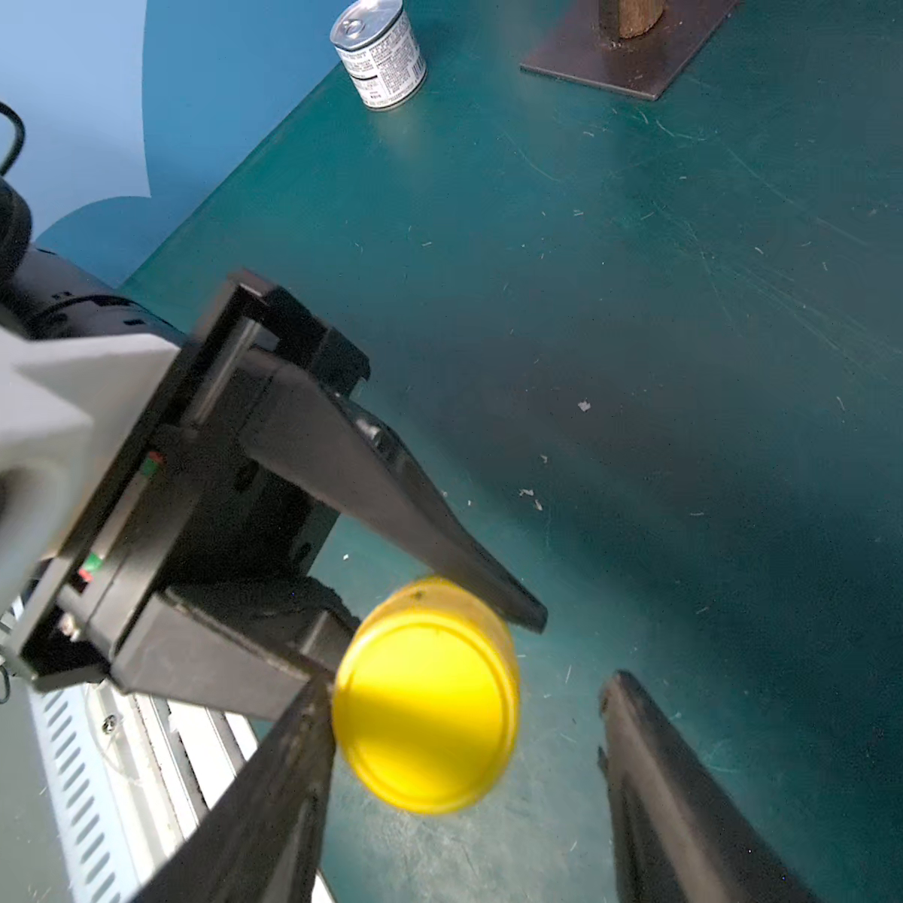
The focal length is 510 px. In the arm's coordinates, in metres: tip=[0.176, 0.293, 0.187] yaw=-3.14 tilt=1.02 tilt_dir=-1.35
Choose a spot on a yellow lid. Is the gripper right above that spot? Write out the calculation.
Yellow lid: pixel (427, 697)
Spot straight below the gripper: (460, 713)
Gap right in the picture ≈ -0.001 m
Gap up in the picture ≈ 0.002 m
Picture right, in the arm's axes = (cos(yaw), sin(yaw)) = (cos(-3.14), sin(-3.14)) = (-1.000, -0.002)
Picture up, in the arm's axes = (-sin(yaw), cos(yaw)) = (0.002, -1.000)
Move = gap right × picture right + gap up × picture up = -0.001 × (-1.000, -0.002) + 0.002 × (0.002, -1.000) = (0.001, -0.002) m
Goal = tip + move = (0.176, 0.293) + (0.001, -0.002) = (0.177, 0.291) m
Distance to move = √(0.001² + (-0.002)²) = 0.002 m
Lined up (within 0.02 m)? 0.002 < 0.02, so yes
